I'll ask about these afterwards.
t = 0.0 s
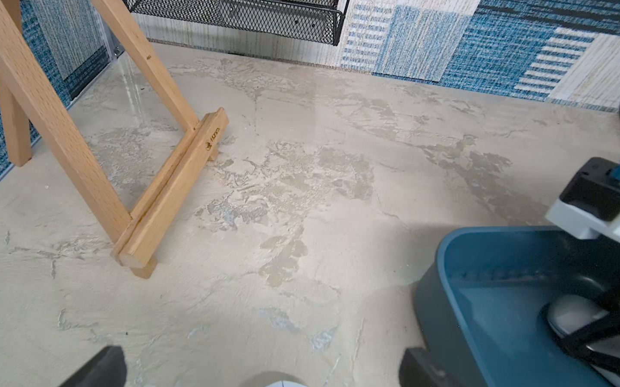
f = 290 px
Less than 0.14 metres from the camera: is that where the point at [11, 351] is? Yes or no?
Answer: no
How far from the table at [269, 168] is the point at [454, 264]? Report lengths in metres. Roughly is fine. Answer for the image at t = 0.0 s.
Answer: 0.21 metres
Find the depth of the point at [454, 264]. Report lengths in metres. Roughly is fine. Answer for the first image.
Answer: 0.29 metres
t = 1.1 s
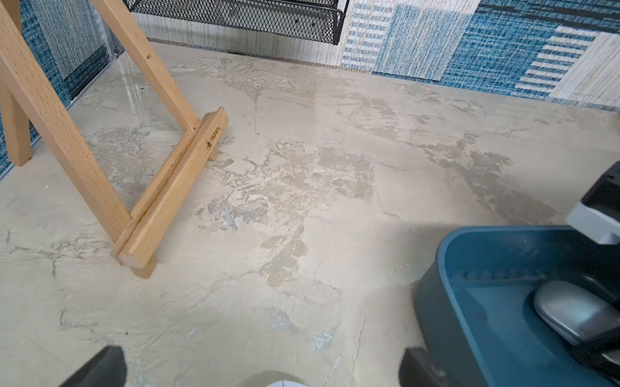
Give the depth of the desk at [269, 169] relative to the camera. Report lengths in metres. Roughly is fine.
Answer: 0.35 metres
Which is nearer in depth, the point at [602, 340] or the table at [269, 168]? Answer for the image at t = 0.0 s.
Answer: the point at [602, 340]
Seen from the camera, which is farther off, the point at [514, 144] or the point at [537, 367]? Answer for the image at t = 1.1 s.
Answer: the point at [514, 144]
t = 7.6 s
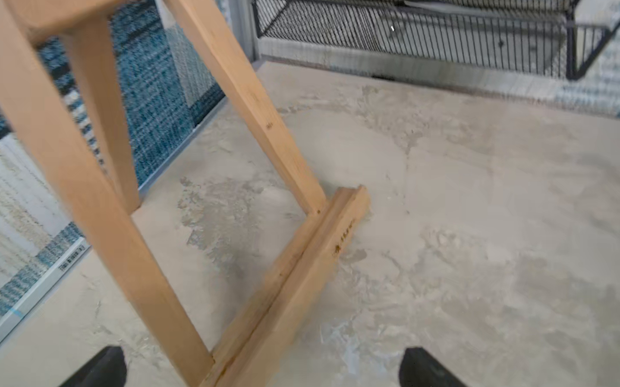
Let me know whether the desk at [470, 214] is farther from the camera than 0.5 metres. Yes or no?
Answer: no
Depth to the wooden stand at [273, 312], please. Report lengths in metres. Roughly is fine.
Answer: 0.17 metres
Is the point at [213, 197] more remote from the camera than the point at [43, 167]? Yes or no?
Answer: yes
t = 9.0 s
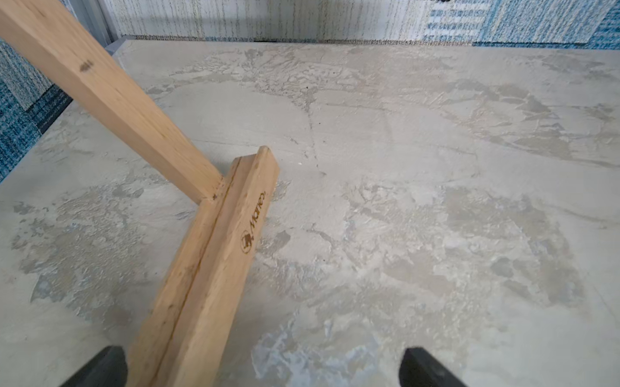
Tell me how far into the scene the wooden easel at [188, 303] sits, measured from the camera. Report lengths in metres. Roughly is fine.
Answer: 0.11 metres
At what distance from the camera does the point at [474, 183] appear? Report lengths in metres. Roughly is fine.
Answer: 0.24 metres
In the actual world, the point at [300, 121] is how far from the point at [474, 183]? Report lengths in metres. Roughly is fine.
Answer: 0.15 metres
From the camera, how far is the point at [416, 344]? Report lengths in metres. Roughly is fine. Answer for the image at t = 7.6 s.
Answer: 0.22 metres
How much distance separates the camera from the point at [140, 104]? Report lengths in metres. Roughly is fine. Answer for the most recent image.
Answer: 0.11 metres
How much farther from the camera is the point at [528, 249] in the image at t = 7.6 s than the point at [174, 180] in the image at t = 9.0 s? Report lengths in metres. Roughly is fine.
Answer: 0.13 metres
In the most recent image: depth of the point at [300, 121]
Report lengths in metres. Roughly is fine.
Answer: 0.28 metres
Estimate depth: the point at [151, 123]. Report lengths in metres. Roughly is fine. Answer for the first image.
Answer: 0.37 metres
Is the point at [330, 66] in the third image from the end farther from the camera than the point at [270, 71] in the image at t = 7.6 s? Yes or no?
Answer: yes
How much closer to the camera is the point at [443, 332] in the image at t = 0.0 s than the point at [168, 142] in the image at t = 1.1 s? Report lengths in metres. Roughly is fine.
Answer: 0.12 metres
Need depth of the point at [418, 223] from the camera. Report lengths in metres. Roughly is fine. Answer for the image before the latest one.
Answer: 0.28 metres
